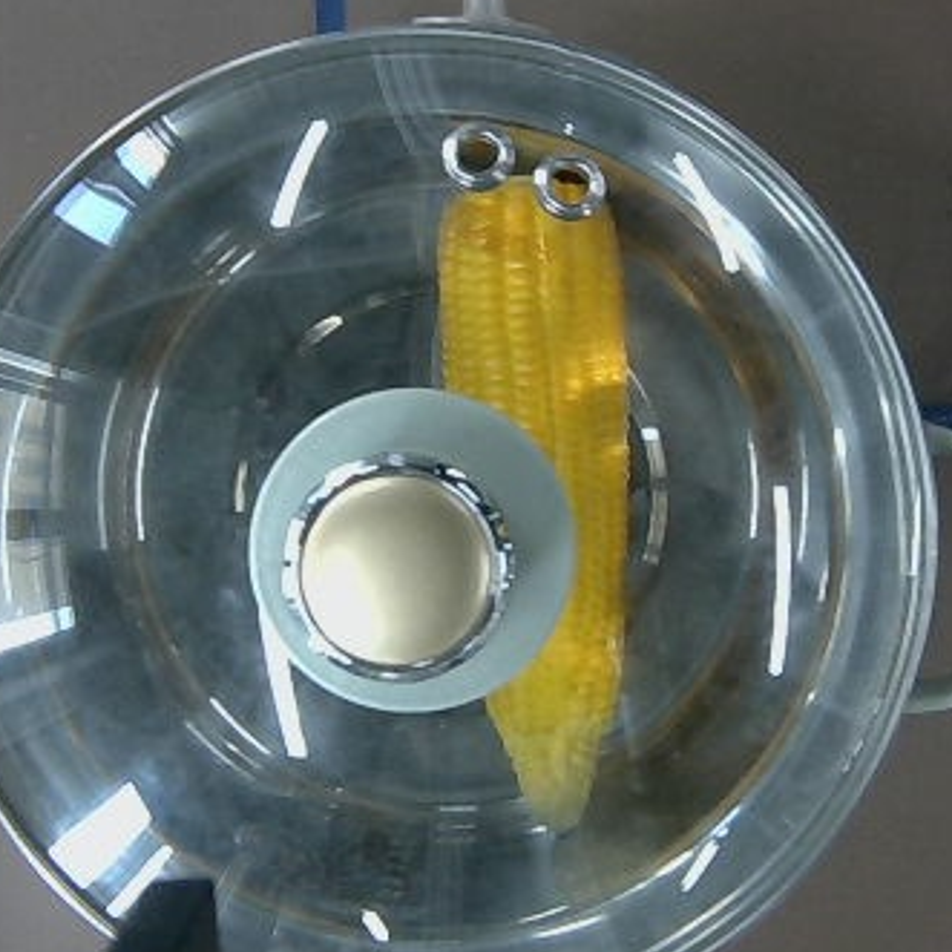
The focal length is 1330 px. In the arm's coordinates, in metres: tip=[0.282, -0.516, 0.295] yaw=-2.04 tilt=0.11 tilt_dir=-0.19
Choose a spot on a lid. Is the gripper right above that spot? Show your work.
Lid: at (424, 519)
Where the gripper would land: (587, 631)
Gap right in the picture ≈ -0.032 m
Gap up in the picture ≈ 0.039 m
Picture right, in the arm's axes = (cos(yaw), sin(yaw)) = (cos(-2.04), sin(-2.04)) = (-0.452, -0.892)
Picture up, in the arm's axes = (-sin(yaw), cos(yaw)) = (0.892, -0.452)
Move = gap right * picture right + gap up * picture up = -0.032 * (-0.452, -0.892) + 0.039 * (0.892, -0.452) = (0.049, 0.011) m
Target = tip + move = (0.282, -0.516) + (0.049, 0.011) = (0.331, -0.505) m
Distance to move = sqrt(0.049^2 + 0.011^2) = 0.050 m
Lined up (within 0.02 m)? 0.050 >= 0.02, so no
